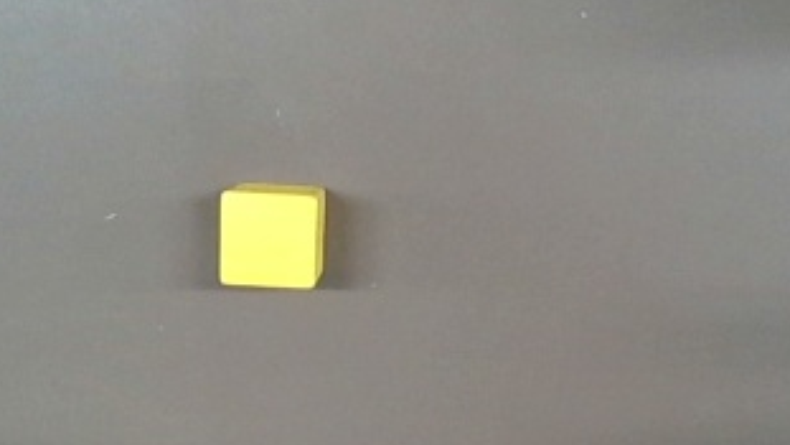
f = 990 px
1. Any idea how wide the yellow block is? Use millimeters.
Close to 53 millimetres.
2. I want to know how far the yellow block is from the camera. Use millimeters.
512 millimetres or so.
